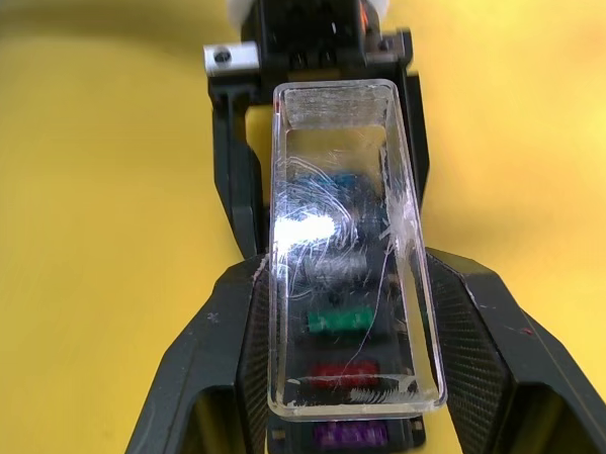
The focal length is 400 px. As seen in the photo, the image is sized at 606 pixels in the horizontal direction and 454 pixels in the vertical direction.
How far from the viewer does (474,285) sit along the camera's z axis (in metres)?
0.074

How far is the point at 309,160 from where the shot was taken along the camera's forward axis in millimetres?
122

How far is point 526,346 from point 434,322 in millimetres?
25

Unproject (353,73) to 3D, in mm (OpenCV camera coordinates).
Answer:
(18, -55, 143)

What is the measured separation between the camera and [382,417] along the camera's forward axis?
0.272 feet

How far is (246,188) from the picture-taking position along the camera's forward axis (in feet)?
0.478

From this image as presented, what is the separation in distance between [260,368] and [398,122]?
0.080 metres

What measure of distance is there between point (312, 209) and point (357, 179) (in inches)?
0.67

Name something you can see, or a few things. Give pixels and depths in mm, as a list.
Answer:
- purple fuse [350,434]: 115 mm

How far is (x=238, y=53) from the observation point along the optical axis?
0.490ft

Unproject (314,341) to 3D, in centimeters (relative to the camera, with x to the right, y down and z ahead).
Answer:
(0.3, 2.8, 9.7)

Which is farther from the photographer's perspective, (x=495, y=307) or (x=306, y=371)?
(x=306, y=371)

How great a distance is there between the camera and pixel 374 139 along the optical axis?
0.408 ft

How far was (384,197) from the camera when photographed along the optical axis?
116 millimetres

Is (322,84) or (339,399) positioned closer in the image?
(339,399)

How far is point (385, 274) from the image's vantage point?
4.11 inches

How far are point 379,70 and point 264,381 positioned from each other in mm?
116

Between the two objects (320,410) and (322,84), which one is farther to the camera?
(322,84)
